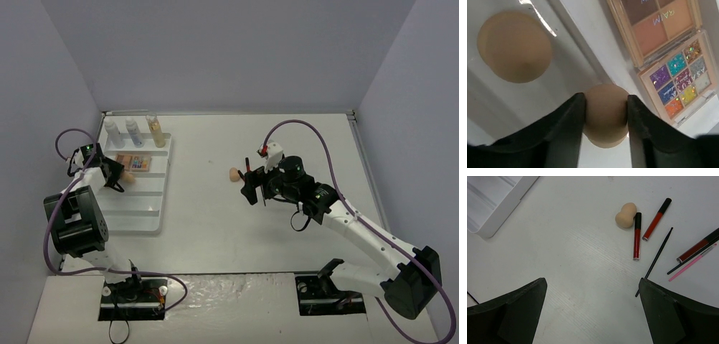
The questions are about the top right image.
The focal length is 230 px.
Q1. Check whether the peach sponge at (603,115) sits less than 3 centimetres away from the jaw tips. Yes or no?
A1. Yes

